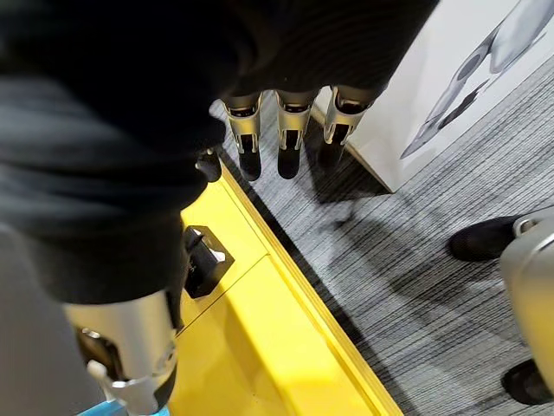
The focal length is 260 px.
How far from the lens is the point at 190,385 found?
0.546 m

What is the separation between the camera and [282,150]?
15.3 centimetres

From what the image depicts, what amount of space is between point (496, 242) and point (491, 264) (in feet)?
0.201

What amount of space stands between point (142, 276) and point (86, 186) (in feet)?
0.077

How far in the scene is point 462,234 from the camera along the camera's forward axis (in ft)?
1.532

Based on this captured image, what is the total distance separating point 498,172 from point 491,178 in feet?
0.045

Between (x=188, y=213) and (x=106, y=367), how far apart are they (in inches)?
19.42

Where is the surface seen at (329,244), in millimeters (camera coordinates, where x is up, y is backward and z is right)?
(-58, -608, 139)

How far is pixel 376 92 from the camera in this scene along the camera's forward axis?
0.086 meters

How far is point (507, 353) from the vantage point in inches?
17.61

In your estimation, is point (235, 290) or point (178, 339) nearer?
point (235, 290)

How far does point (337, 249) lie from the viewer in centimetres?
59.8

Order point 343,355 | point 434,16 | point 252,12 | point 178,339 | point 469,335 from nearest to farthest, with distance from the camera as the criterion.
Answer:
point 252,12
point 434,16
point 343,355
point 469,335
point 178,339

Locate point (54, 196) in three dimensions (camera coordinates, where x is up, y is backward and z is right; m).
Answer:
(0.004, -0.044, -0.037)

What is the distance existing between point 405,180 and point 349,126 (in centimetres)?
43.6

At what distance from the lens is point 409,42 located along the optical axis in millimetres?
64

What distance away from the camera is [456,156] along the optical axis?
479 millimetres

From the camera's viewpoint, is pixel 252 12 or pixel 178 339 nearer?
pixel 252 12

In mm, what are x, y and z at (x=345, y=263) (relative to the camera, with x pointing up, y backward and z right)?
(-97, -590, 172)

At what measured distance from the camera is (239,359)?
47.4 centimetres

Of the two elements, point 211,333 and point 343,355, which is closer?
point 343,355

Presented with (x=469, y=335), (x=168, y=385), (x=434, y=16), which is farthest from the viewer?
(x=469, y=335)

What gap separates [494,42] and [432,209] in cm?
31.3
